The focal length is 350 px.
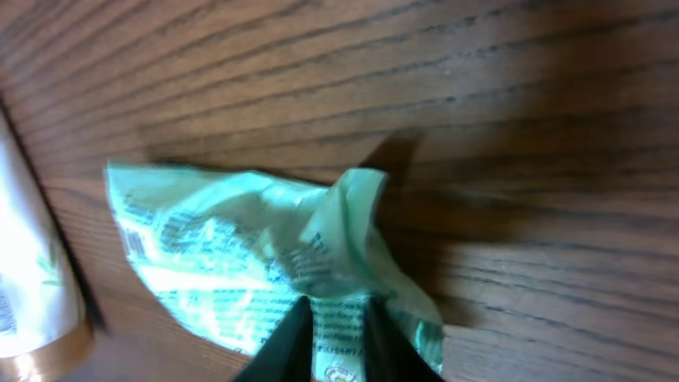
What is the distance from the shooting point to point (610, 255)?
85mm

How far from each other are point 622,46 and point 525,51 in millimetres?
17

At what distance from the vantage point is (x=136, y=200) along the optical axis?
0.132 metres

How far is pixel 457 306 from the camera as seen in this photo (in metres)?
0.109

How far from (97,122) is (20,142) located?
0.078 meters

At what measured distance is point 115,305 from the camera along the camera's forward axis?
219 mm

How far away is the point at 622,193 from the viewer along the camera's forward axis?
7.9cm

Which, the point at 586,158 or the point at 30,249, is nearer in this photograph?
the point at 586,158

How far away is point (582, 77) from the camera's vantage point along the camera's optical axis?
0.074 m

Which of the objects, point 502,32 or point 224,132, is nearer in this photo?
point 502,32

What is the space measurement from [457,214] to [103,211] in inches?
7.04

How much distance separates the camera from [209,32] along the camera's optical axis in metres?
0.111

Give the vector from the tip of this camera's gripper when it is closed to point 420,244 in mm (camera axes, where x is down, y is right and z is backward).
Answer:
(-18, 26, -12)

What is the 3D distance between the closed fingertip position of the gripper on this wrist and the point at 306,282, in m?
0.012

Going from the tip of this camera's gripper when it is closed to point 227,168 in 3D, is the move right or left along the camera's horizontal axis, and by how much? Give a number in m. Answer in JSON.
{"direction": "left", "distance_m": 0.041}

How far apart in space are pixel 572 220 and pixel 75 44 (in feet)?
0.615

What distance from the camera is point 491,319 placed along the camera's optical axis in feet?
0.347

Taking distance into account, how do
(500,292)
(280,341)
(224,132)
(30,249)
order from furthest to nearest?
(30,249) → (224,132) → (500,292) → (280,341)

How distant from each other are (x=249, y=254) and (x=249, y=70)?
2.29 inches

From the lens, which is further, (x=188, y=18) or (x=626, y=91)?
(x=188, y=18)

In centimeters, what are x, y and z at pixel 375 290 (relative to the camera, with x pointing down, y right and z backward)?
(2.7, 1.1, -9.4)

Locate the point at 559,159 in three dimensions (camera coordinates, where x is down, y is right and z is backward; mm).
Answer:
(-7, 53, -82)

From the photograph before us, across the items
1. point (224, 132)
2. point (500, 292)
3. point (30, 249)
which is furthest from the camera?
point (30, 249)

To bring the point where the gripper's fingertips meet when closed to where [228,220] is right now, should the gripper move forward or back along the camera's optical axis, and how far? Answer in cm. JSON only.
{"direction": "forward", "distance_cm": 2.2}

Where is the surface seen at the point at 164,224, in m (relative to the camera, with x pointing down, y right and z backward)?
(0.013, -0.062, -0.124)

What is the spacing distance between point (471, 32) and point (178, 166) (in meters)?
0.117

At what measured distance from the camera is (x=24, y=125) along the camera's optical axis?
0.182 metres
